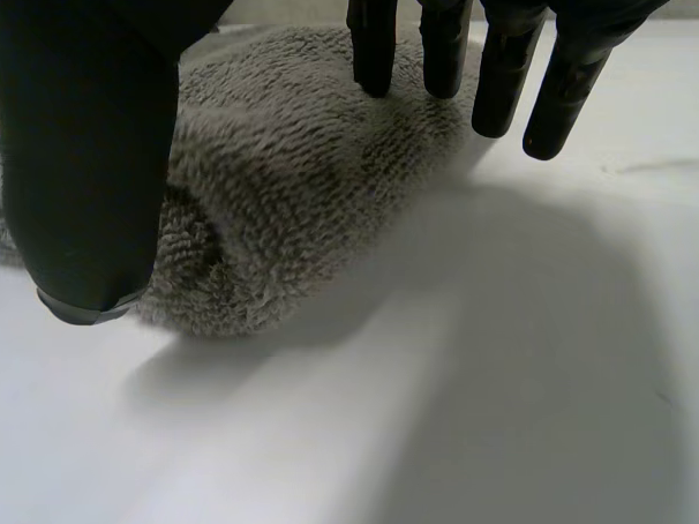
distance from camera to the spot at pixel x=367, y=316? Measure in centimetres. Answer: 12.9 cm
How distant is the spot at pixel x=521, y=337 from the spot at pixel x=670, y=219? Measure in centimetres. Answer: 8.5 cm
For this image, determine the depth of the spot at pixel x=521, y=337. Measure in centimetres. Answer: 11.6 cm
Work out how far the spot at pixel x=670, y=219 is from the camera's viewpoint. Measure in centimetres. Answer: 15.6 cm
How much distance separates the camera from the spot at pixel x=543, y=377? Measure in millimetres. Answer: 107 mm
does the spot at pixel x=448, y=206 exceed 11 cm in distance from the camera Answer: yes
